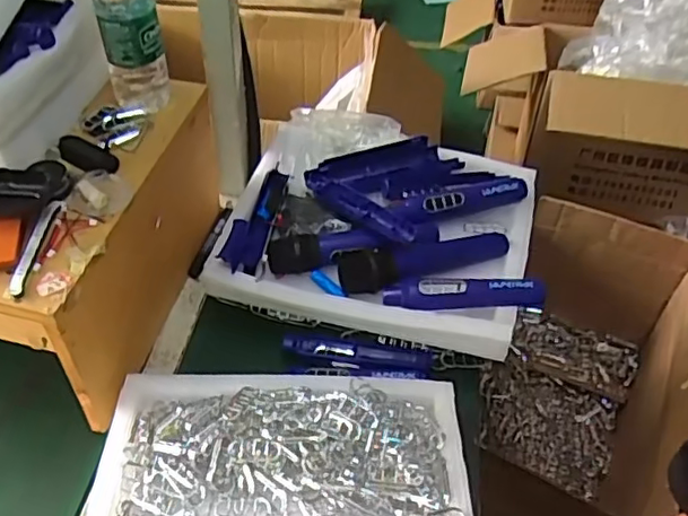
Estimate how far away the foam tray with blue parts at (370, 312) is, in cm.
82.6
